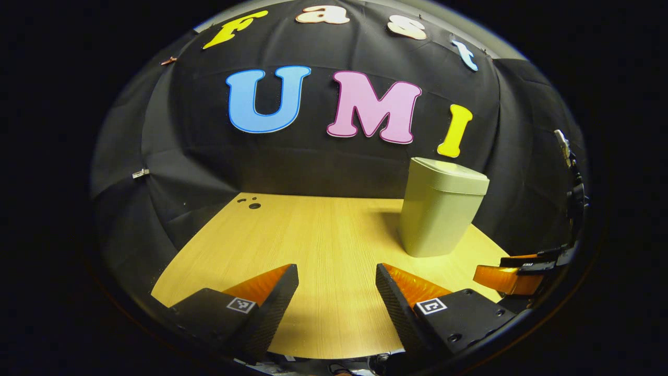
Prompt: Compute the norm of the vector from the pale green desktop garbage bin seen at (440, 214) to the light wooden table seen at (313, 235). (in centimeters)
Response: 36.6 centimeters

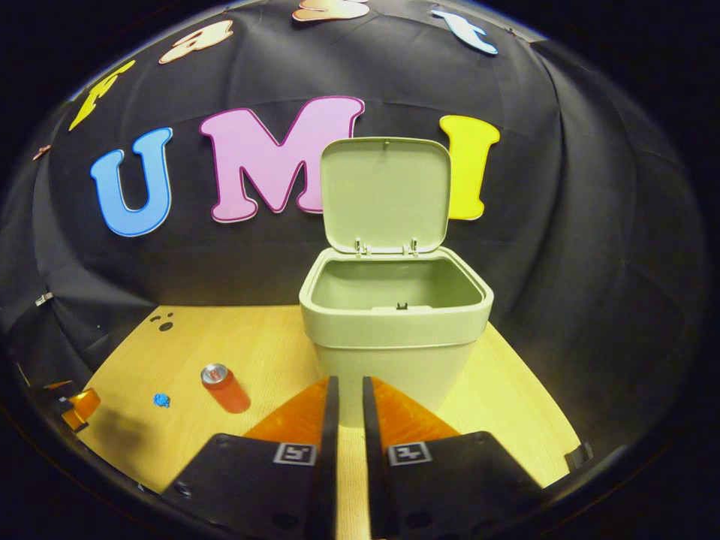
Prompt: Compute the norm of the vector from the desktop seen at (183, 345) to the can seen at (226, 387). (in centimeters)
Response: 35.6 centimeters

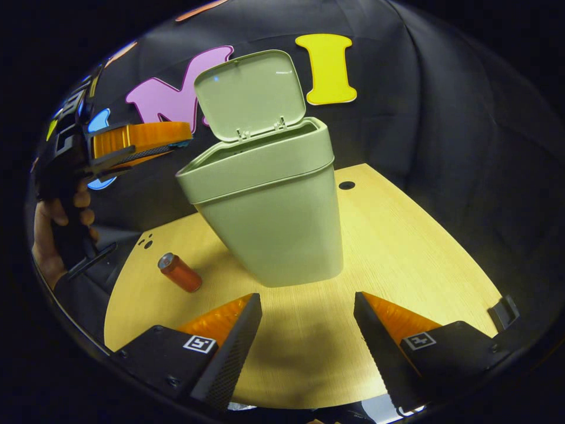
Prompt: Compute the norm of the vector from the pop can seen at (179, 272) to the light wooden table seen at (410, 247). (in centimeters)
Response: 49.9 centimeters

